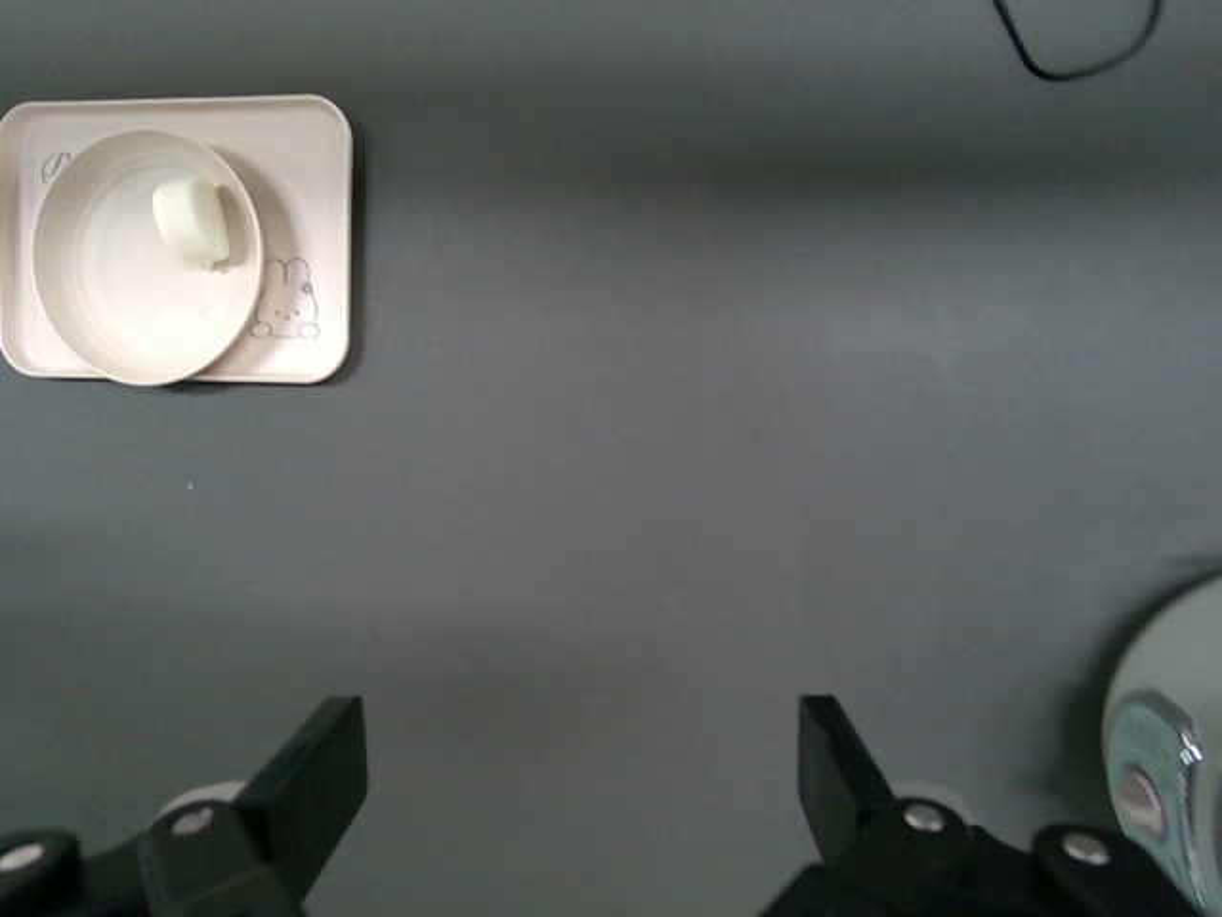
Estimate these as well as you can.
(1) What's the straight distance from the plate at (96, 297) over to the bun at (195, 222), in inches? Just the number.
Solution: 5.3
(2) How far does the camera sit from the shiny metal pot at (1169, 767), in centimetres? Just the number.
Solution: 42.0
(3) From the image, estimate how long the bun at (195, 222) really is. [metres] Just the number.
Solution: 0.064
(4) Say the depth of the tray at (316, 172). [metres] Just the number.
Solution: 0.576
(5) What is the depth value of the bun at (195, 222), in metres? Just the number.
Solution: 0.551
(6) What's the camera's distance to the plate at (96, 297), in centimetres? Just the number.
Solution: 60.7
